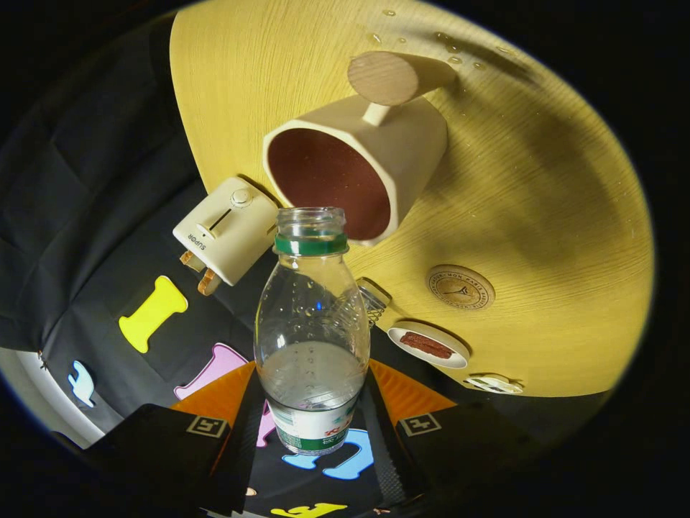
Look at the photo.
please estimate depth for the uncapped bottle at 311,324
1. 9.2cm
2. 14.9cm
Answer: 1
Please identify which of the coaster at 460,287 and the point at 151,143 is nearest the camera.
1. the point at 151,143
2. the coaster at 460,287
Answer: 2
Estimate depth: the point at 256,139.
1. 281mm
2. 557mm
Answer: 1
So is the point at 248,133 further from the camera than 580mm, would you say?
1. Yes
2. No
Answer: 2
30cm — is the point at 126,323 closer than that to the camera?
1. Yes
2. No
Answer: 2
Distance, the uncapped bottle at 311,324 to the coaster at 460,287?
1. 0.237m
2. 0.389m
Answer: 1
